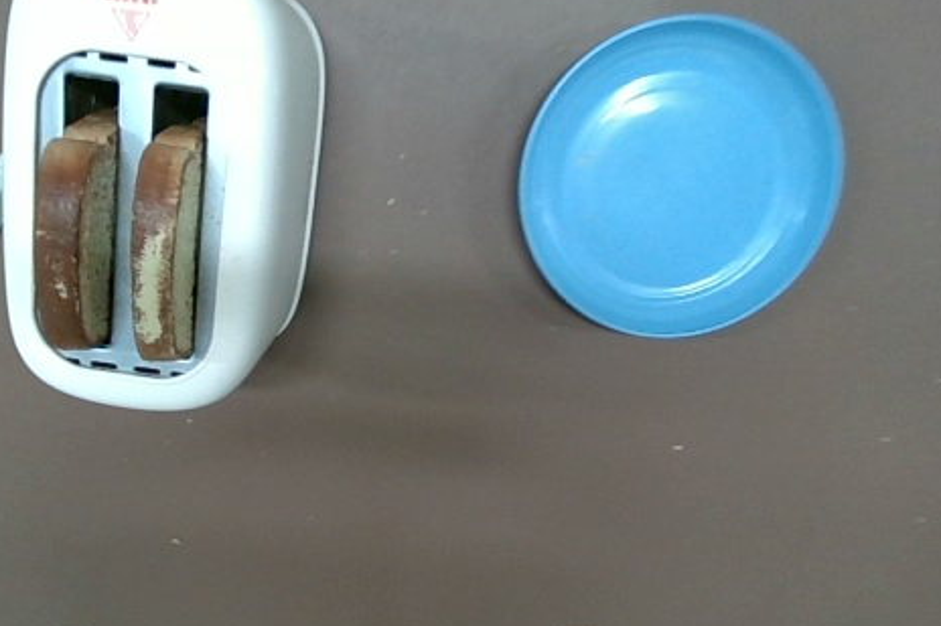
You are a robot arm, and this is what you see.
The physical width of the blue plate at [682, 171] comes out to 0.200 metres.
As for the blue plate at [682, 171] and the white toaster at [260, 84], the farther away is the blue plate.
